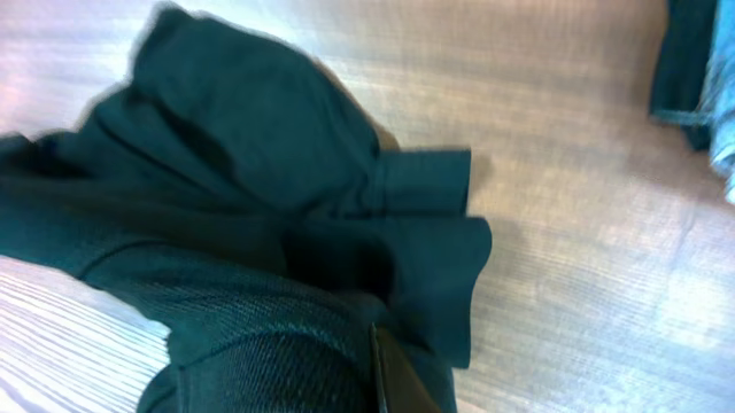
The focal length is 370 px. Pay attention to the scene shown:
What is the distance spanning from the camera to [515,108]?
0.874 feet

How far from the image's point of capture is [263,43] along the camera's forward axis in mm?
312

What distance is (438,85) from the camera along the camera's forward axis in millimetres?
280

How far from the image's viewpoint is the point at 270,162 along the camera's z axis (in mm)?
302

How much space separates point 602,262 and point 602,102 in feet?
0.36

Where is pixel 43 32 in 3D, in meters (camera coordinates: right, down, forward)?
(-0.333, -0.180, 0.384)

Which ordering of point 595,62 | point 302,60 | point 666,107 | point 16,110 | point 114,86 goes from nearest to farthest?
point 666,107 < point 595,62 < point 302,60 < point 114,86 < point 16,110

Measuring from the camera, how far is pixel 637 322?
0.812ft

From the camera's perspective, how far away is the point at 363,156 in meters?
0.27

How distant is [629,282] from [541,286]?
5.5cm

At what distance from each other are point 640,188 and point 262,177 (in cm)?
27.4

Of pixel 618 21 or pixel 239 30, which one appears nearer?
pixel 618 21

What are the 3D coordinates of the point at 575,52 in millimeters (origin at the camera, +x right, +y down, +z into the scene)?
(147, -106, 255)

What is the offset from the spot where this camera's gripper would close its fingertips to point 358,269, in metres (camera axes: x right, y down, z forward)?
(-0.003, 0.012, 0.178)

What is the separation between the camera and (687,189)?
0.24m

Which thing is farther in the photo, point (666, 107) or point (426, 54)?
point (426, 54)

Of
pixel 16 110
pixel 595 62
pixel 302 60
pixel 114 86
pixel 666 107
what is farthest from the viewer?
pixel 16 110

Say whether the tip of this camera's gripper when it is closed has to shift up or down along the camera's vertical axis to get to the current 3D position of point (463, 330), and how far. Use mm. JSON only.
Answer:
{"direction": "down", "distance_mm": 52}

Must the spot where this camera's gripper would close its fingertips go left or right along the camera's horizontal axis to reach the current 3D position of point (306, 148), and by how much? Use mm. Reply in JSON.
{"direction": "left", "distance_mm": 45}

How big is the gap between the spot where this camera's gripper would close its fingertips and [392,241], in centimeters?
16.6

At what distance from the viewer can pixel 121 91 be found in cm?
33.2

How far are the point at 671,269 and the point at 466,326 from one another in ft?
0.45

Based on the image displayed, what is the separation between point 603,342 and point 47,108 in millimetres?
546

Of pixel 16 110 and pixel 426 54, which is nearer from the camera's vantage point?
pixel 426 54

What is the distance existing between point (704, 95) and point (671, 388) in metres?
0.19

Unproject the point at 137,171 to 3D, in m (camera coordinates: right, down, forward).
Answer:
(-0.198, -0.030, 0.324)

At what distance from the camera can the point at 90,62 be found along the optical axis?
36.8 cm
